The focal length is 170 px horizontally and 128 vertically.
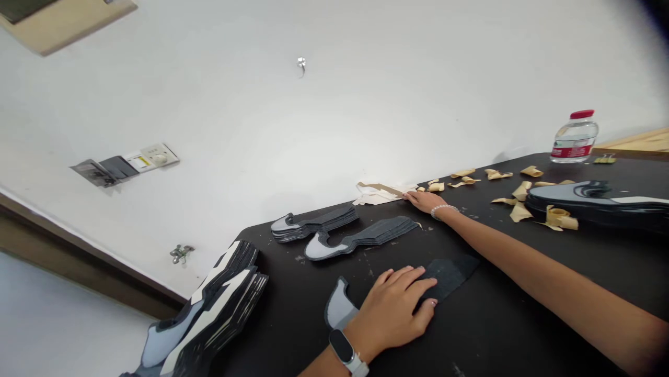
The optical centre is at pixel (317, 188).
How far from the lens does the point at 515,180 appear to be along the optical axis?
51.0 cm

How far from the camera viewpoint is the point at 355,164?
629mm

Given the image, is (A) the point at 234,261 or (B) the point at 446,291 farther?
(A) the point at 234,261

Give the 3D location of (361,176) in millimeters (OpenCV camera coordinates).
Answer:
(169, -61, 640)

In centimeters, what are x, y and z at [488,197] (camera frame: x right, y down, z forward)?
(48.4, 3.4, 47.4)

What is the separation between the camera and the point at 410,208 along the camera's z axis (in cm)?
53.1

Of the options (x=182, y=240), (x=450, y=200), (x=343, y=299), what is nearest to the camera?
(x=343, y=299)

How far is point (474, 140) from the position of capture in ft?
1.994

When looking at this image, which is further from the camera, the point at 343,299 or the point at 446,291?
the point at 343,299

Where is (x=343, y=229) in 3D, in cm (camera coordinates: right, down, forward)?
(8.0, 17.2, 52.5)

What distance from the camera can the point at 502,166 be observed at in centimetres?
61.6

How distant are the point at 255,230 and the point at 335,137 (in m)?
0.590

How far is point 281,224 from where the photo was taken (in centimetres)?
58.3

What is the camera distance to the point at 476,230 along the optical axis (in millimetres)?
305

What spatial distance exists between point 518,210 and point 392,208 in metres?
0.272

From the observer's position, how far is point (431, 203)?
458 mm

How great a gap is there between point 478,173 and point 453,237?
0.414 meters

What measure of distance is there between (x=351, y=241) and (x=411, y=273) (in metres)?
0.151

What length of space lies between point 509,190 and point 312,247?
1.973ft

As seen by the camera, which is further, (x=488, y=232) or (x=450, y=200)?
(x=450, y=200)

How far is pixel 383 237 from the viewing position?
41.8 centimetres

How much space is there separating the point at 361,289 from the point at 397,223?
22.1 centimetres

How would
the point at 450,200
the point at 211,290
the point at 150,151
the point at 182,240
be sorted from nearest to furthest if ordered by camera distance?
the point at 211,290 → the point at 450,200 → the point at 150,151 → the point at 182,240
